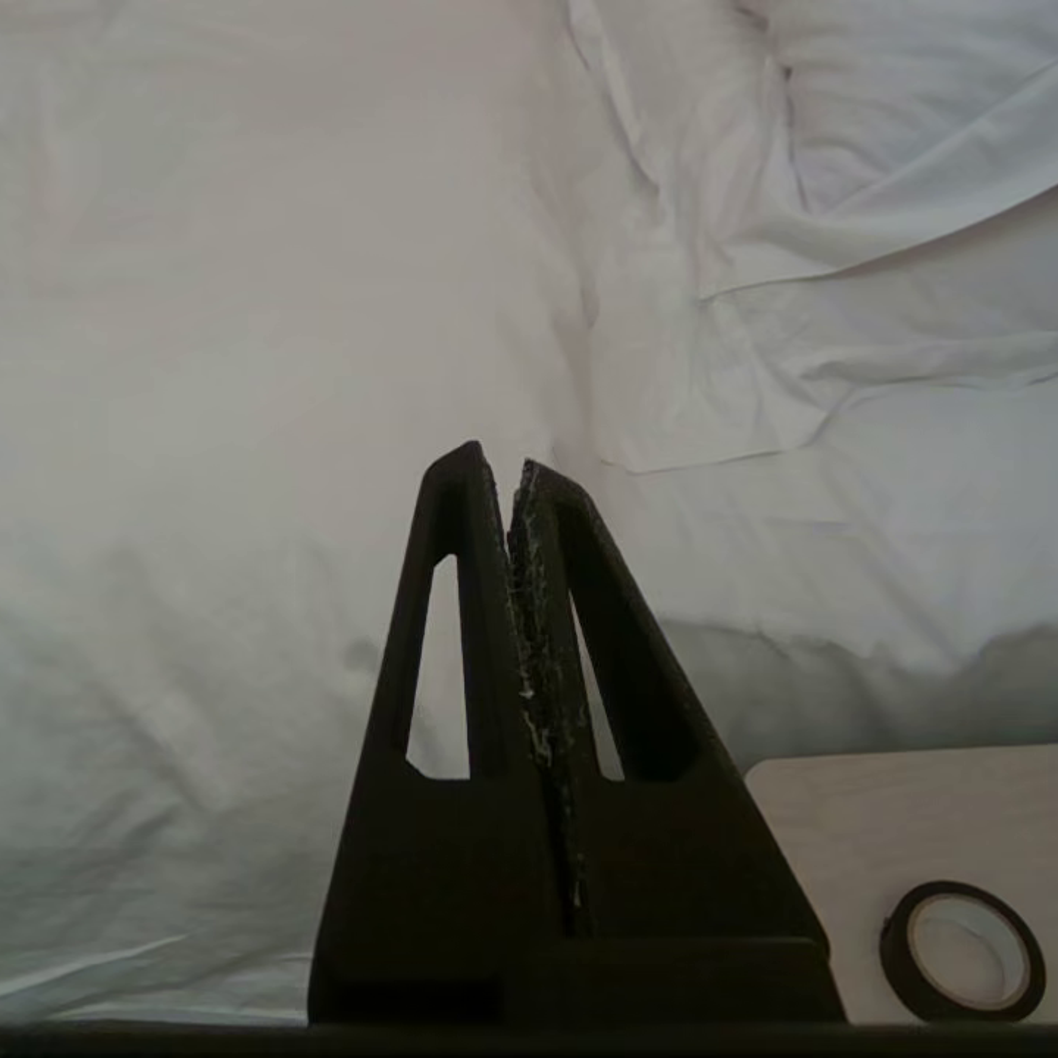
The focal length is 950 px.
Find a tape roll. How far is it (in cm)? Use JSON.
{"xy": [942, 901], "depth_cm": 37.7}
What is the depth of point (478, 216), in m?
0.470
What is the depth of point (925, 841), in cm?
41.3
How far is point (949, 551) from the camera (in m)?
0.456
